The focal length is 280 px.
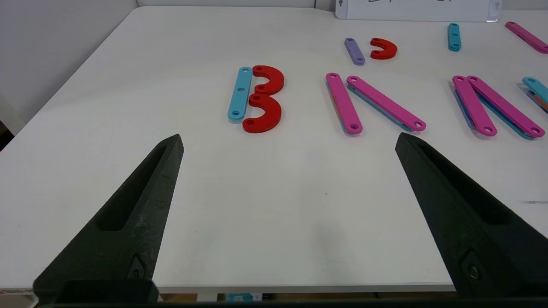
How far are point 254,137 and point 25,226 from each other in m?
0.229

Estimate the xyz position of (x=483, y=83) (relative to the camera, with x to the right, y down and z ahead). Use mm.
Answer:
(291, -94, 375)

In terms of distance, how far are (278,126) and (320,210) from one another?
0.120 m

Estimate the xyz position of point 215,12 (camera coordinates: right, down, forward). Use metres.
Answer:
(-0.120, -0.302, 0.595)

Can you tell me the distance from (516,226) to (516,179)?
10.63 inches

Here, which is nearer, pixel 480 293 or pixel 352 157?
pixel 480 293

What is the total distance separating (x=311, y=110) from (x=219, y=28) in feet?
0.992

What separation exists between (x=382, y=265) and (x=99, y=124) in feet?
1.136

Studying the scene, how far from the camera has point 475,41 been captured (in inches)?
19.06

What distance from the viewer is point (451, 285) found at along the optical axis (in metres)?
0.207

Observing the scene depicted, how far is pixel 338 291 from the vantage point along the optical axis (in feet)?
0.686

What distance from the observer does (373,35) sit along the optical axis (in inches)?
19.79

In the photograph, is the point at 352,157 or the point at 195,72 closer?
the point at 352,157

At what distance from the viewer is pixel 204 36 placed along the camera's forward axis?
511 mm

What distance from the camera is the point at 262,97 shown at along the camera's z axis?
1.183 ft

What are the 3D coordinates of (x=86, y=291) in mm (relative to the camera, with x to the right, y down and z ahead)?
(-41, 31, 60)

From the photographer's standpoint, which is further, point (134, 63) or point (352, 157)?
point (134, 63)

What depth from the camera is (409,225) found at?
0.242 m

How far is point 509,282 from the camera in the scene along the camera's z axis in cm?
6.4

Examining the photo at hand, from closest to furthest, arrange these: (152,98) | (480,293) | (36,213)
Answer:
(480,293), (36,213), (152,98)

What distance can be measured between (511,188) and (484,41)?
34.9 cm

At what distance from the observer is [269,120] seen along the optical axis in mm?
330

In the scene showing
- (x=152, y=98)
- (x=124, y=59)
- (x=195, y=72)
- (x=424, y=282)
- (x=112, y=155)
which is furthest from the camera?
(x=124, y=59)
